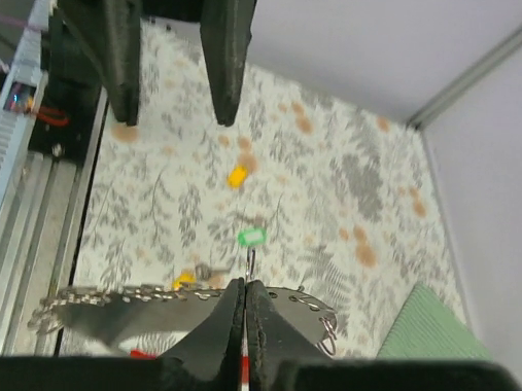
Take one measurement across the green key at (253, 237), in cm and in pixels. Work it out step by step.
True span ≈ 4.6 cm
Edge pixels: (238, 237), (266, 237)
Span in the image = 266 - 238 = 28 px
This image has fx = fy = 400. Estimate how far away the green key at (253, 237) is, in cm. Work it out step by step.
Distance from the camera = focal length · true span / span in the image = 400 · 4.6 / 28 = 65.7 cm
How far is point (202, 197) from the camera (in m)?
0.613
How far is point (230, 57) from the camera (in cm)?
12.8
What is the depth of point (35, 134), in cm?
52.4
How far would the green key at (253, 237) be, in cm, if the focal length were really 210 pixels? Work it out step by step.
Distance from the camera = focal length · true span / span in the image = 210 · 4.6 / 28 = 34.5 cm
